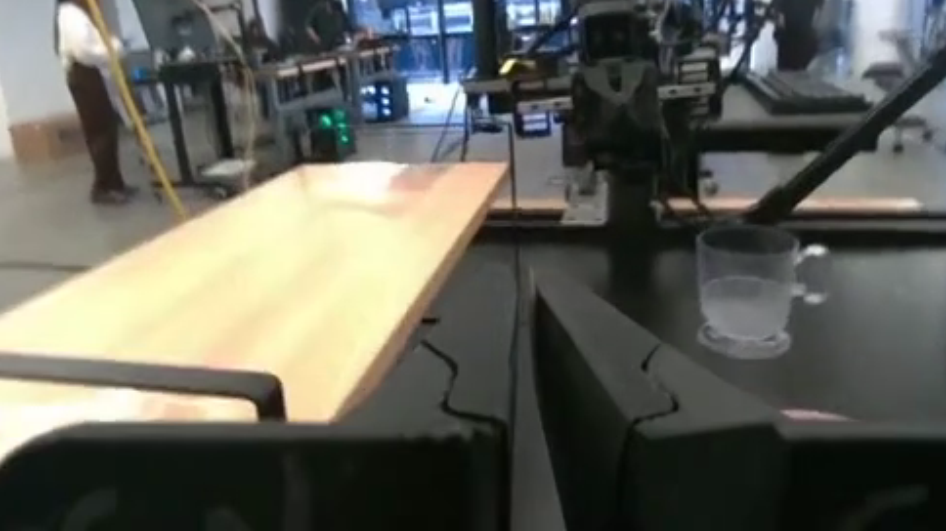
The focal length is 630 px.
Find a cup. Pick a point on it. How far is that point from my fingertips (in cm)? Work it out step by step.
Where the fingertips would meet: pixel (523, 296), depth ≈ 11.0 cm
Cup: pixel (753, 258), depth ≈ 47.1 cm
Ahead = object depth - fingertip depth = 47.1 - 11.0 = 36.1 cm
Right of the fingertips ≈ 20.6 cm
Down from the fingertips ≈ 3.5 cm
Distance = √(ahead² + right² + down²) = √(36.1² + 20.6² + 3.5²) = 41.7 cm
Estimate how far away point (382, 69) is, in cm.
512.2
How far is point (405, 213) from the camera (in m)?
0.421
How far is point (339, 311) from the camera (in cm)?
27.8
